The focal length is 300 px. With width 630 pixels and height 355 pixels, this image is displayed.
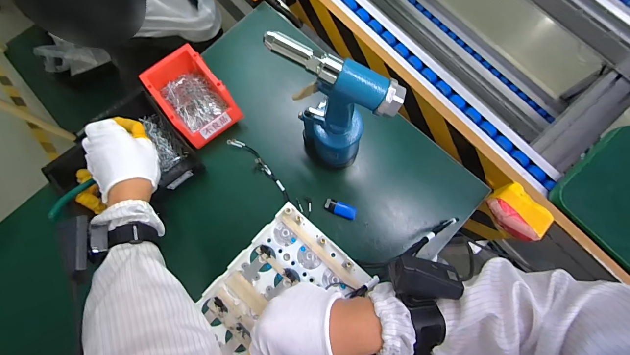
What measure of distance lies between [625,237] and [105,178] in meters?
0.80

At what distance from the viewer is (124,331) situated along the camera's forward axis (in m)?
0.29

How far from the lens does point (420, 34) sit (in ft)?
3.81

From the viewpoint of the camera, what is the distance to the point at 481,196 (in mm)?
556

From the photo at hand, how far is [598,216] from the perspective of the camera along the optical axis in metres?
0.49

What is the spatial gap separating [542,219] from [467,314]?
0.32 m

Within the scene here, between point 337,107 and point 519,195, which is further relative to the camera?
point 519,195

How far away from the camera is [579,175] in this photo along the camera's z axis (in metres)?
0.52

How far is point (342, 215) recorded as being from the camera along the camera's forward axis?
542 millimetres

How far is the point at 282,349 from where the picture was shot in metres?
0.29

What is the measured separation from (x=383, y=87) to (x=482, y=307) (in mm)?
248

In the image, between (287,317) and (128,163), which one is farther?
(128,163)

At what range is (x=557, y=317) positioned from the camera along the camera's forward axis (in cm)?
29.1

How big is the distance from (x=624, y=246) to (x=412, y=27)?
38.28 inches

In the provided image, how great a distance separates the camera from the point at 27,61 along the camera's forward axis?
4.326ft

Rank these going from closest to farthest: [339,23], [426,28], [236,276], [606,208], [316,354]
[316,354] < [236,276] < [606,208] < [339,23] < [426,28]

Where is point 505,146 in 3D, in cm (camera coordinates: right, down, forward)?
(36.0, -5.8, 57.5)

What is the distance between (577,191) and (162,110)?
28.06 inches

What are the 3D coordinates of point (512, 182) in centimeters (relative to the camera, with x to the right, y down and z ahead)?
(34.0, 0.9, 52.5)

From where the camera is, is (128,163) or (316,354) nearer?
(316,354)

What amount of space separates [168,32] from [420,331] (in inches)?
32.56

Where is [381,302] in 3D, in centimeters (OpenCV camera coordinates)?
(6.6, 12.4, 30.2)

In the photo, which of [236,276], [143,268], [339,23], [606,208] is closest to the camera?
[143,268]
